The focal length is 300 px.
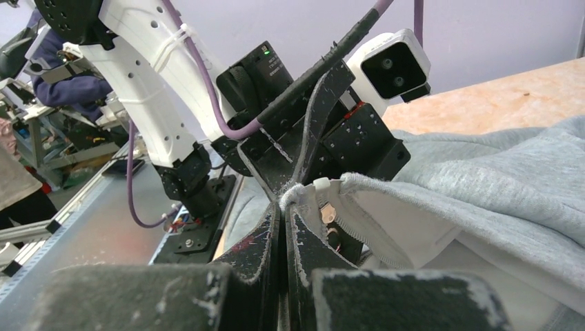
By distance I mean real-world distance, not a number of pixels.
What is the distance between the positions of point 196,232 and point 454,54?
64.4 cm

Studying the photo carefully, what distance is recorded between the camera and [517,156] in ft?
1.229

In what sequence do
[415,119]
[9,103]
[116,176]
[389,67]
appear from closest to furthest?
[389,67]
[415,119]
[116,176]
[9,103]

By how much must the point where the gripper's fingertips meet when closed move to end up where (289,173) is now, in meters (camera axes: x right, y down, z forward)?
(0.002, -0.017, 0.041)

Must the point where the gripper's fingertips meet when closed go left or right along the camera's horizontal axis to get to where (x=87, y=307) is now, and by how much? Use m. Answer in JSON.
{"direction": "left", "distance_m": 0.017}

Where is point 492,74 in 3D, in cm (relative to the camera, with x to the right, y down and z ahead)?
(43.8, -20.3, 64.7)

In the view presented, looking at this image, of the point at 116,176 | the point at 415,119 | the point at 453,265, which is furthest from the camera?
the point at 116,176

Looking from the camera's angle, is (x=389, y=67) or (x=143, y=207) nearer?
(x=389, y=67)

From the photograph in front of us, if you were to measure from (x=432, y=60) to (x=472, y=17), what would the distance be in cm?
10.4

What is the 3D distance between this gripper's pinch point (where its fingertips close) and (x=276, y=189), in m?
0.032

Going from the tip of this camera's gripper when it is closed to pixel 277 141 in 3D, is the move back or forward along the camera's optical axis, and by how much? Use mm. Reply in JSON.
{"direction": "forward", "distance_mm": 70}

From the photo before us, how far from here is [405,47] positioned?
0.737 feet

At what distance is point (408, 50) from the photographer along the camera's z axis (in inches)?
8.88

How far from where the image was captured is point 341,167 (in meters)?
0.244

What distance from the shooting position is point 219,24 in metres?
0.665

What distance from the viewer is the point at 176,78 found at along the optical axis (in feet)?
1.076

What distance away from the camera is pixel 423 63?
0.234m

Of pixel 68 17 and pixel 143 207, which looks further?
pixel 143 207

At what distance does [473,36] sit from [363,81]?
51.1 cm

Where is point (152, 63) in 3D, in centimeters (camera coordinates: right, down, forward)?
(-15.4, -11.5, 32.6)

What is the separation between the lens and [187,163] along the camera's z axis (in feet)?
1.618

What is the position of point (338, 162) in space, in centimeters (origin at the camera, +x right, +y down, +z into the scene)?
(3.7, -0.4, 24.2)

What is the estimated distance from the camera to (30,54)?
620 mm

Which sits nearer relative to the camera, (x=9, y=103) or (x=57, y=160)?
(x=9, y=103)

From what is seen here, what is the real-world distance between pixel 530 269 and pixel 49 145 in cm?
421.4

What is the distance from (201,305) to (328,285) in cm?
1.4

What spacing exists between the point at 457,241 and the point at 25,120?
3.485m
